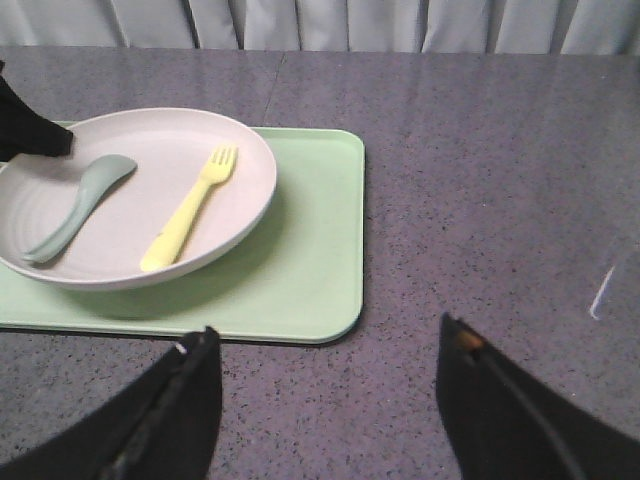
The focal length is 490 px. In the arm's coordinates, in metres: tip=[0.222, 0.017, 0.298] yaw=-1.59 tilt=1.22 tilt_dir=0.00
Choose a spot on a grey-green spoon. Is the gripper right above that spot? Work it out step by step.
Grey-green spoon: pixel (84, 204)
Where the gripper would land: below the picture
Gap right in the picture ≈ -0.218 m
Gap up in the picture ≈ 0.276 m
Picture right, in the arm's axes = (cos(yaw), sin(yaw)) = (cos(-1.59), sin(-1.59)) = (-0.019, -1.000)
Picture up, in the arm's axes = (-sin(yaw), cos(yaw)) = (1.000, -0.019)
Move = gap right × picture right + gap up × picture up = -0.218 × (-0.019, -1.000) + 0.276 × (1.000, -0.019) = (0.280, 0.213) m
Target = tip + move = (0.222, 0.017) + (0.280, 0.213) = (0.502, 0.230) m
Distance to move = √(0.280² + 0.213²) = 0.352 m
Lined up (within 0.02 m)? 0.352 ≥ 0.02, so no
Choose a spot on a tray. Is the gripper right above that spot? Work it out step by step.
Tray: pixel (320, 251)
Where the gripper would land: below the picture
Gap right in the picture ≈ -0.011 m
Gap up in the picture ≈ 0.225 m
Picture right, in the arm's axes = (cos(yaw), sin(yaw)) = (cos(-1.59), sin(-1.59)) = (-0.019, -1.000)
Picture up, in the arm's axes = (-sin(yaw), cos(yaw)) = (1.000, -0.019)
Move = gap right × picture right + gap up × picture up = -0.011 × (-0.019, -1.000) + 0.225 × (1.000, -0.019) = (0.225, 0.007) m
Target = tip + move = (0.222, 0.017) + (0.225, 0.007) = (0.447, 0.024) m
Distance to move = √(0.225² + 0.007²) = 0.225 m
Lined up (within 0.02 m)? 0.225 ≥ 0.02, so no
